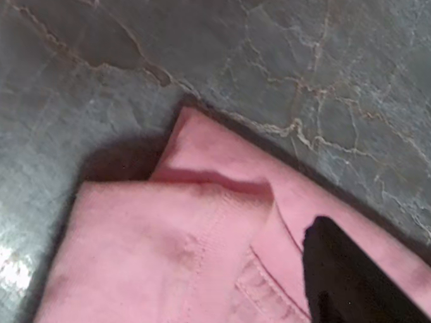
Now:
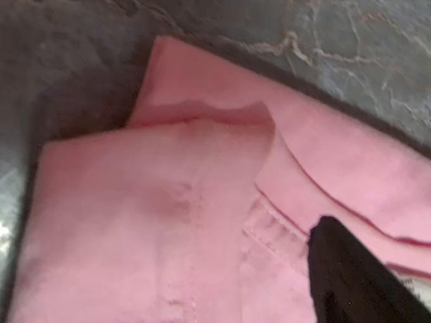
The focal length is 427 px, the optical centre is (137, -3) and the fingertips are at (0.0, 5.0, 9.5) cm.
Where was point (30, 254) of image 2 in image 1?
[60, 271]
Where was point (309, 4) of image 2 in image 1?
[315, 97]
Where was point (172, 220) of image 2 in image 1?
[178, 265]
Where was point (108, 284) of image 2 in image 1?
[118, 309]
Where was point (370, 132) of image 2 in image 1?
[358, 218]
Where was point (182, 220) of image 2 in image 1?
[186, 267]
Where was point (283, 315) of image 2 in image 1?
out of view
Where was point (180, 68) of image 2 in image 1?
[200, 137]
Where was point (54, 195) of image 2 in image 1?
[85, 226]
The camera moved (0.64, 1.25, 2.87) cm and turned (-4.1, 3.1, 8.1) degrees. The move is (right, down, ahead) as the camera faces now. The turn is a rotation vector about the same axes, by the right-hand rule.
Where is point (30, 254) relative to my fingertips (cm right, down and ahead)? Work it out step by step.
In image 1: (60, 271)
Lens distortion: small
Corrected for the turn = (60, 271) rotated by (4.1, -3.1, -8.1) degrees = (76, 241)
Shift in x = 76 - 30 = 46 px
Pixels from centre = 76 - 137 = -61 px
Depth = (focal length × move right - pixels from centre × move ahead) / shift = (427 × 0.64 - (-61) × 2.87) / 46 = (273.28 - (-175.07)) / 46 = 448.35 / 46 = 9.7 cm
Right of the camera ≈ -2.4 cm
Down from the camera ≈ 5.5 cm
From the fingertips = (right, down, depth) - fingertips = (-2.4, 5.5, 9.7) - (0.0, 5.0, 9.5) = (-2.4, 0.5, 0.2) cm
Between the fingers? maybe
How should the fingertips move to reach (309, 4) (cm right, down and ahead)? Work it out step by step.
In image 1: (315, 97)
Lens distortion: small, but non-square pixels can throw off triangulation
Estimated depth ≈ 14.1 cm
Right of the camera = (x - centre x) × depth / focal length = (309 - 137) × 14.1 / 427 = 5.7 cm
Down from the camera = (y - centre y) × depth / focal length = (4 - (-3)) × 14.1 / 427 = 0.2 cm
From the fingertips = (right, down, depth) - fingertips = (5.7, 0.2, 14.1) - (0.0, 5.0, 9.5) = (5.7, -4.8, 4.6) cm
Between the fingers? no
